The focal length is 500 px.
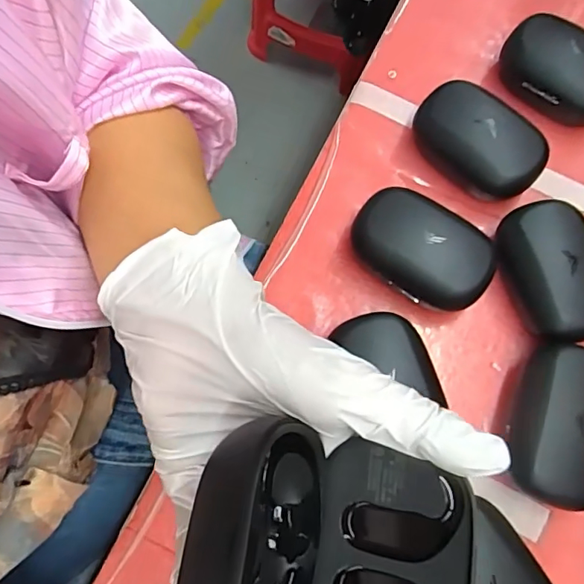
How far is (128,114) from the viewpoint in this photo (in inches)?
9.60

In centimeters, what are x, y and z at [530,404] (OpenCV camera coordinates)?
(12.8, 6.1, 26.9)

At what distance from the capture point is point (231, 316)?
17.6cm

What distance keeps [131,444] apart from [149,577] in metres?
0.093

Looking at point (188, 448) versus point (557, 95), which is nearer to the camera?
point (188, 448)

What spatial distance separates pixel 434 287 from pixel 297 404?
0.153m

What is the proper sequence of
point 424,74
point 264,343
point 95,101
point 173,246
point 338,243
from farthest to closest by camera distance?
point 424,74 → point 338,243 → point 95,101 → point 173,246 → point 264,343

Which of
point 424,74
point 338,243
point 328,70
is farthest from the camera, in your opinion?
point 328,70

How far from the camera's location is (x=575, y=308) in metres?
0.283

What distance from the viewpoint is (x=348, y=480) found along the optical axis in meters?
0.189

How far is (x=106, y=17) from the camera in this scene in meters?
0.246

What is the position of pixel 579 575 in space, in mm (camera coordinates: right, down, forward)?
(156, 154, 270)

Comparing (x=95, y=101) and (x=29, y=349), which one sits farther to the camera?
(x=95, y=101)

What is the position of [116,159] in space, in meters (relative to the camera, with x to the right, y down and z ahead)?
(-0.084, -0.063, 0.239)

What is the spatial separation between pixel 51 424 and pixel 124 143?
143mm

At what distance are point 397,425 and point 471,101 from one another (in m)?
0.241

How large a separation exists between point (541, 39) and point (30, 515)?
0.424m

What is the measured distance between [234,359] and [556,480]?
0.630ft

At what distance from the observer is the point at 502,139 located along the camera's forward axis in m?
0.312

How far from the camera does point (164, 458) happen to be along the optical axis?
188 millimetres

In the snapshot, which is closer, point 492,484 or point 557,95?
point 492,484

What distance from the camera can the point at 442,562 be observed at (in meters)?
0.172

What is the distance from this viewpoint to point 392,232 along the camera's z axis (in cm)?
29.4
